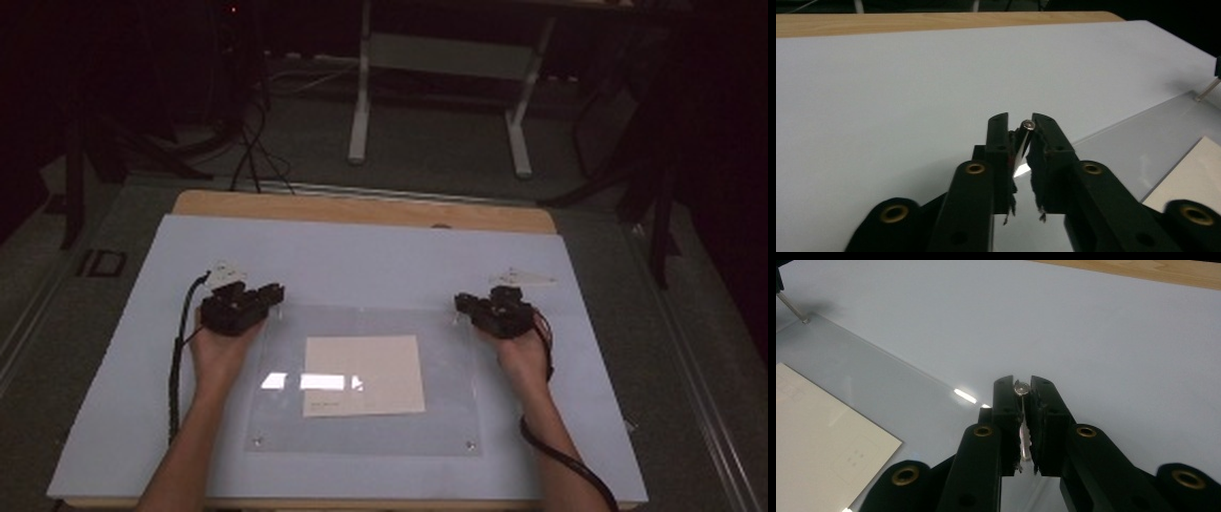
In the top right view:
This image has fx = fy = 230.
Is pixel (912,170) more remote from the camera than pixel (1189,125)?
No.

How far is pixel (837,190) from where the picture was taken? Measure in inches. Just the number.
4.7

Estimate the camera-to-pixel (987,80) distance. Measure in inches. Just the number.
8.6

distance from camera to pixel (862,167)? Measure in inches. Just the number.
5.2

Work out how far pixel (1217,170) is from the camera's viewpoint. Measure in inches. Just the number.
7.8

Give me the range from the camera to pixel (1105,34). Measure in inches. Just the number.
15.3

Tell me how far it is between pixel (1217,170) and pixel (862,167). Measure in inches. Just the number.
11.0

